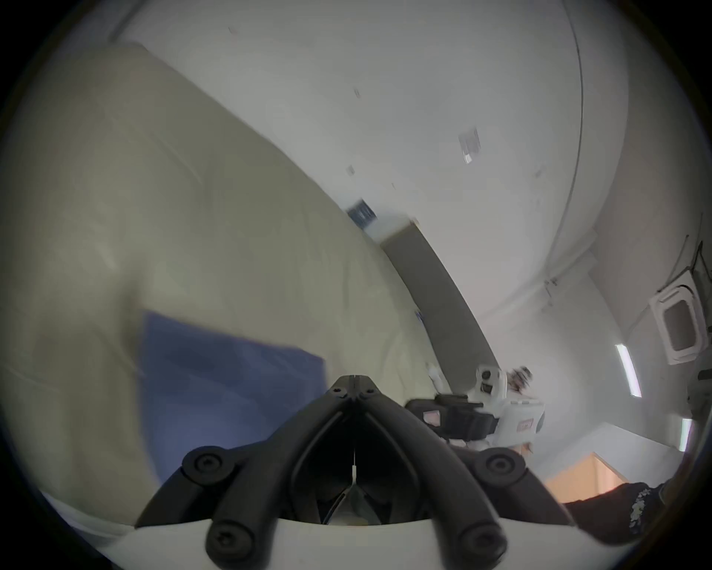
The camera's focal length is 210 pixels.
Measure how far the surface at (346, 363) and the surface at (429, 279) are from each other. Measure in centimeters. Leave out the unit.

95.3

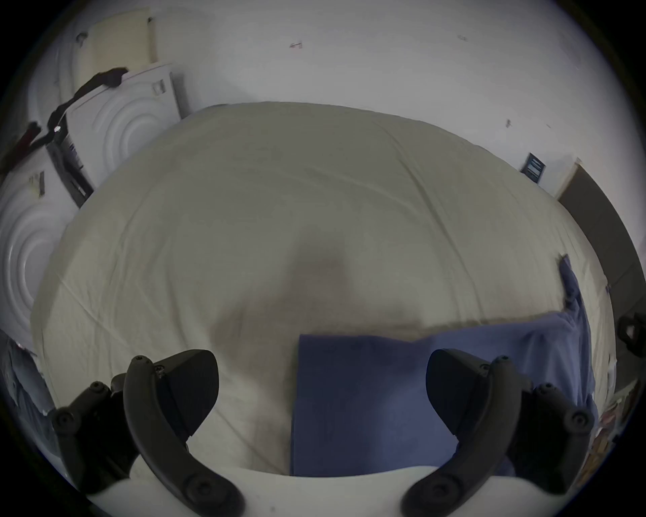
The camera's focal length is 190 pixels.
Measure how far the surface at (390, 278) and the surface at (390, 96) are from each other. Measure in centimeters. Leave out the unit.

81.3

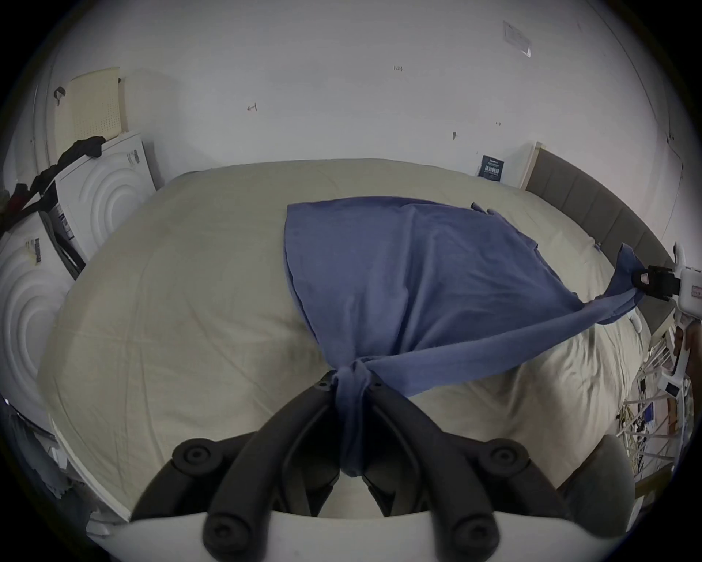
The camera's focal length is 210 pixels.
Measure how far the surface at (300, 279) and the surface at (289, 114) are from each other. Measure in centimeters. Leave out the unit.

88.3

